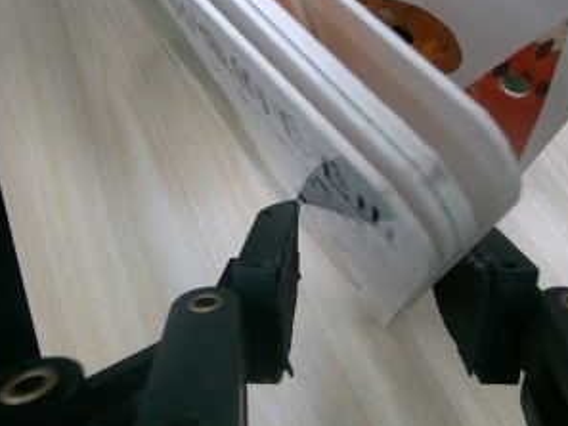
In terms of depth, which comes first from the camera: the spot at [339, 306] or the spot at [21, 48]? The spot at [339, 306]
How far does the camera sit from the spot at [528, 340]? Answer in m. 0.070 m
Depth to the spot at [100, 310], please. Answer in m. 0.181 m
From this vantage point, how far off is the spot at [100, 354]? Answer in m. 0.176 m
